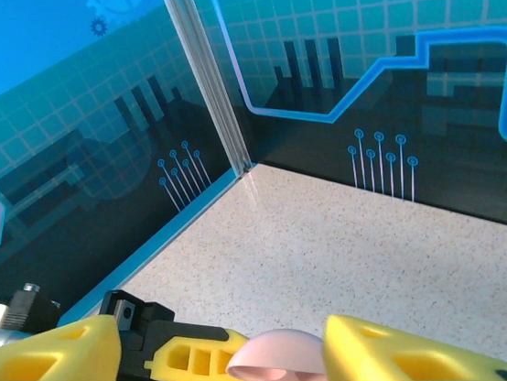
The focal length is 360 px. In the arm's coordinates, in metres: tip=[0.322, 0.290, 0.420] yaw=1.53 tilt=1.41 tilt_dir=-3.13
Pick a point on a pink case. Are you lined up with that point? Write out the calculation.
Pink case: pixel (280, 364)
Where the gripper would land if lowered straight down: below the picture
Offset right in the picture ~ 0.007 m
Offset up in the picture ~ 0.013 m
Picture right, in the arm's axes = (cos(yaw), sin(yaw)) = (cos(1.53), sin(1.53)) = (0.041, 0.999)
Picture up, in the arm's axes = (-sin(yaw), cos(yaw)) = (-0.999, 0.041)
Move = offset right * picture right + offset up * picture up = 0.007 * (0.041, 0.999) + 0.013 * (-0.999, 0.041) = (-0.013, 0.008) m
New position = tip + move = (0.322, 0.290) + (-0.013, 0.008) = (0.309, 0.298) m
Length of the move = sqrt((-0.013)**2 + 0.008**2) = 0.015 m
Lined up (within 0.02 m)? 0.015 < 0.02, so yes
